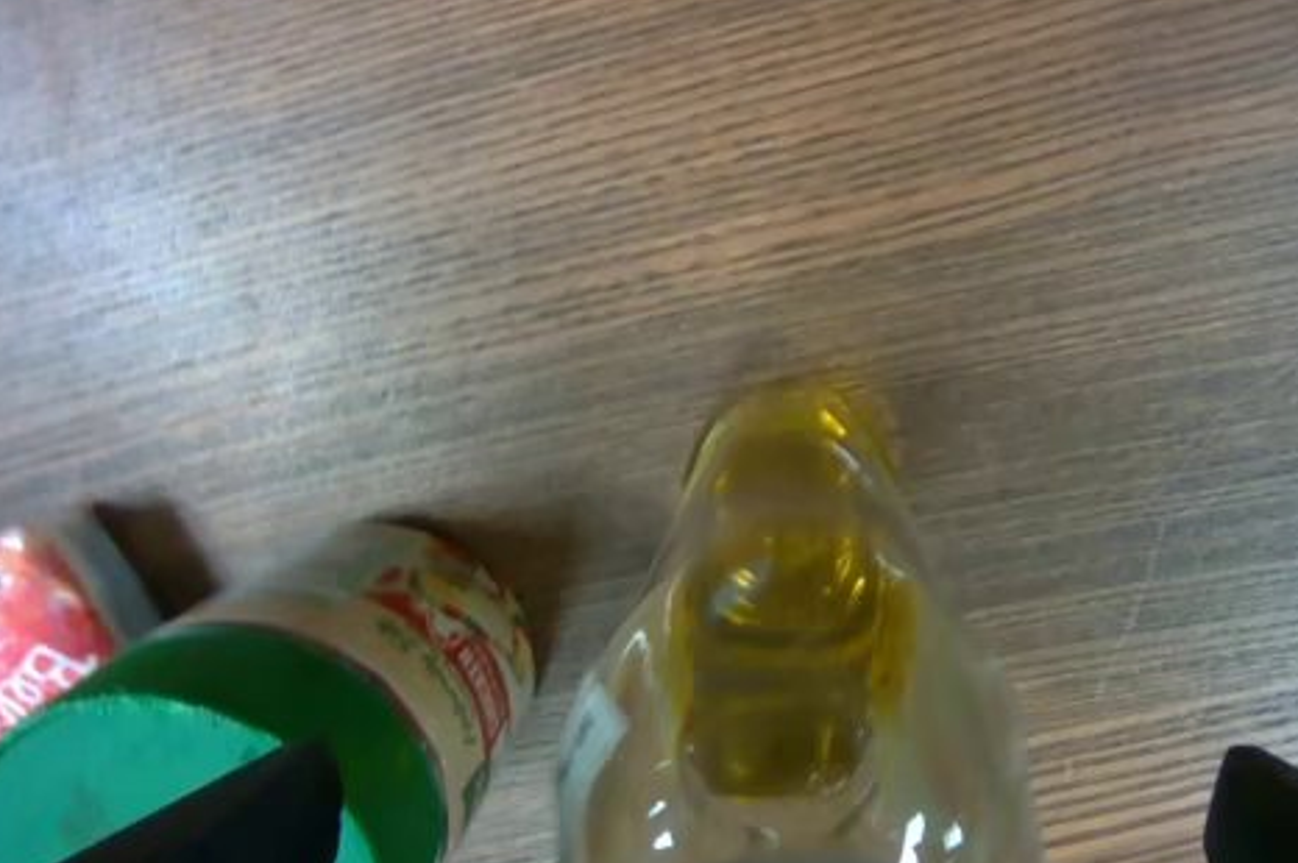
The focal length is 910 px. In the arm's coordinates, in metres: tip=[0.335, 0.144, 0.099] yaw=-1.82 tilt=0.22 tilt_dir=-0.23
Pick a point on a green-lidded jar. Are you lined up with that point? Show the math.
Green-lidded jar: pixel (357, 652)
Going straight down, the gripper lands at: (778, 509)
Error right in the image ≈ -0.070 m
Error up in the image ≈ -0.010 m
Image right, in the arm's axes = (cos(yaw), sin(yaw)) = (cos(-1.82), sin(-1.82)) = (-0.247, -0.969)
Image up, in the arm's axes = (-sin(yaw), cos(yaw)) = (0.969, -0.247)
Move = error right × image right + error up × image up = -0.070 × (-0.247, -0.969) + (-0.010) × (0.969, -0.247) = (0.008, 0.070) m
New position = tip + move = (0.335, 0.144) + (0.008, 0.070) = (0.343, 0.214) m
Distance to move = √(0.008² + 0.070²) = 0.070 m
Lined up (within 0.02 m)? 0.070 ≥ 0.02, so no
